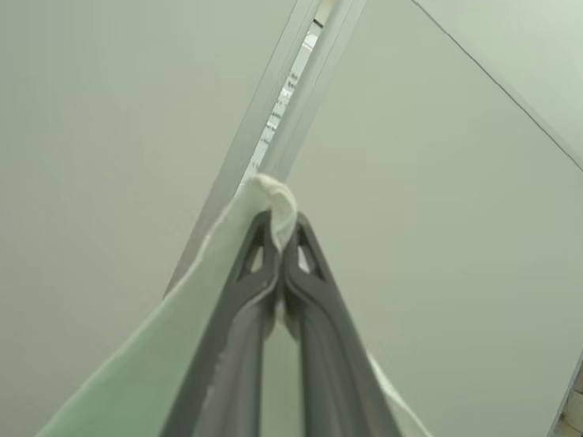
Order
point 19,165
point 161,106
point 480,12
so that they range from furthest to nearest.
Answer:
point 480,12 > point 161,106 > point 19,165

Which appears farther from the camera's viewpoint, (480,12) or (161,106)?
(480,12)

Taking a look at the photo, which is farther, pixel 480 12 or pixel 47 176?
pixel 480 12

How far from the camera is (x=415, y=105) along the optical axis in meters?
0.592

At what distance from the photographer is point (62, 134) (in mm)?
371

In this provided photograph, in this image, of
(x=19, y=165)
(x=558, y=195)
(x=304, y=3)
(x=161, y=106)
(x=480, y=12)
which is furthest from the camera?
(x=558, y=195)

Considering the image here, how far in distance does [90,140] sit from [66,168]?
3.8 centimetres

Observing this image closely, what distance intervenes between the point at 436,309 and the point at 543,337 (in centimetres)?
35.6

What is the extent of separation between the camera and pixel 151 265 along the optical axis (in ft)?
1.438

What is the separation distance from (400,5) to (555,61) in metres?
0.386

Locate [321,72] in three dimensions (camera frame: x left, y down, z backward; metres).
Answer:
(-0.039, -0.194, -0.506)

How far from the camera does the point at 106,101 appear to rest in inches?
15.19

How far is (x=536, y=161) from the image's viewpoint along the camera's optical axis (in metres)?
0.755

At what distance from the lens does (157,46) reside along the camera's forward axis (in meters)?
0.400

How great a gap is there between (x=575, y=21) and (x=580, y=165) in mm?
285

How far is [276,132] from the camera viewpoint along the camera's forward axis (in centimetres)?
49.2

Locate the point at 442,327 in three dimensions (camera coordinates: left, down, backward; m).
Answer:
(-0.263, 0.191, -0.695)

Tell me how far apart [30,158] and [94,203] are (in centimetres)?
7.5

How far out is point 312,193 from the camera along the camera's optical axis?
53.1 centimetres

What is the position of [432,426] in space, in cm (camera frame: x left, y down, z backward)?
(-25.7, 37.9, -72.4)

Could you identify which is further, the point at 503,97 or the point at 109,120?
the point at 503,97

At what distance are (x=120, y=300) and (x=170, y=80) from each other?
0.255 meters

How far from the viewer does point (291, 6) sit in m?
0.467
